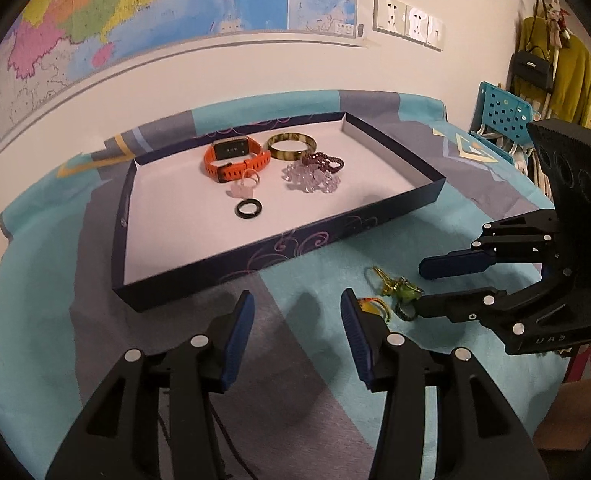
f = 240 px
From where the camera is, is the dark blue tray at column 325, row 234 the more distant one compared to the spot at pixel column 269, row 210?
No.
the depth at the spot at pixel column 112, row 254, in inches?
Approximately 5.0 in.
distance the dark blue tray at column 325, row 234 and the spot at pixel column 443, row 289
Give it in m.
0.102 m
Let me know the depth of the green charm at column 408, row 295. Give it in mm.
144 mm.
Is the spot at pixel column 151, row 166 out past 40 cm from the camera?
No.
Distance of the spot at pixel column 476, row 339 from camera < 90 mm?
No.
